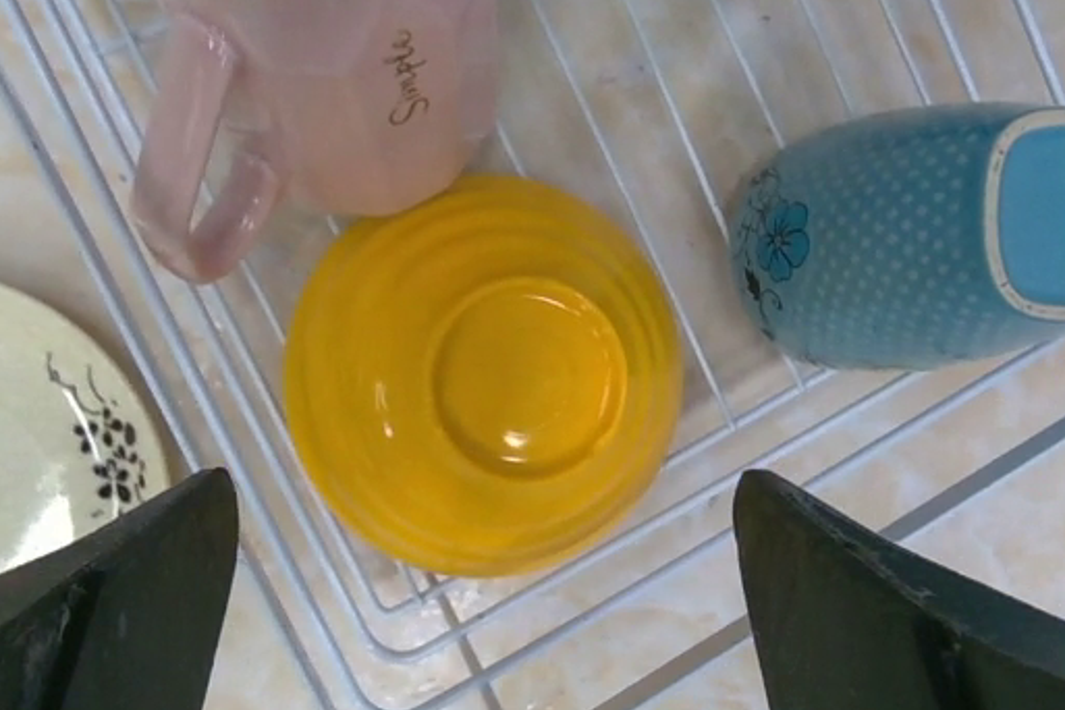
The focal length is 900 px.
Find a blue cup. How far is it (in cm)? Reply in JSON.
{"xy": [947, 225], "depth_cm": 21.5}
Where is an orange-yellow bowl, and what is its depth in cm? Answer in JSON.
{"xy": [482, 353], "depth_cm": 23.7}
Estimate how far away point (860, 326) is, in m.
0.26
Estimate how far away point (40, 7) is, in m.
0.28
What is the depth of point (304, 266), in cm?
29.8
